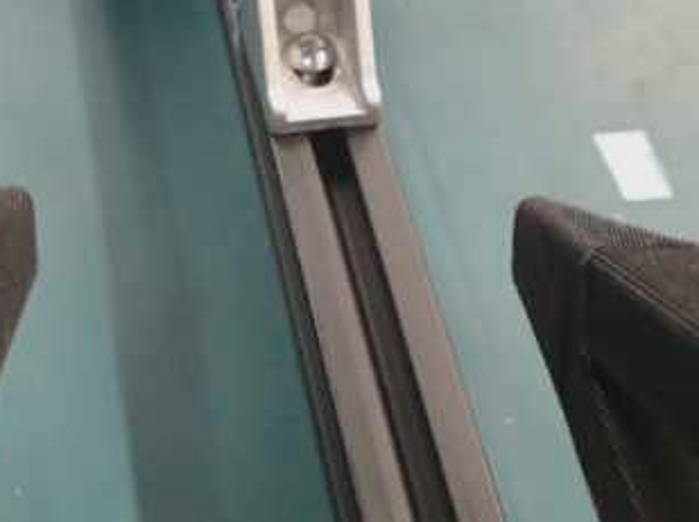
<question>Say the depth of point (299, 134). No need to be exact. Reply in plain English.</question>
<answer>Point (299, 134) lies at roughly 24 cm from the camera.</answer>
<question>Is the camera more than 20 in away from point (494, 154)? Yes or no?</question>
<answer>No.</answer>
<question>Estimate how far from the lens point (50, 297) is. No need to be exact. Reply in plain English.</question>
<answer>From where the picture was taken, point (50, 297) is about 25 cm away.</answer>
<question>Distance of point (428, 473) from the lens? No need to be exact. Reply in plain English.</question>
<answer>Along the camera's viewing axis, point (428, 473) is 20 cm out.</answer>
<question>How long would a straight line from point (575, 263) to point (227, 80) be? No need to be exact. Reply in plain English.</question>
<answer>The distance separating point (575, 263) and point (227, 80) is roughly 16 cm.</answer>
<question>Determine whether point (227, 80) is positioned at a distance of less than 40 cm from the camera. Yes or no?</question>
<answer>Yes.</answer>
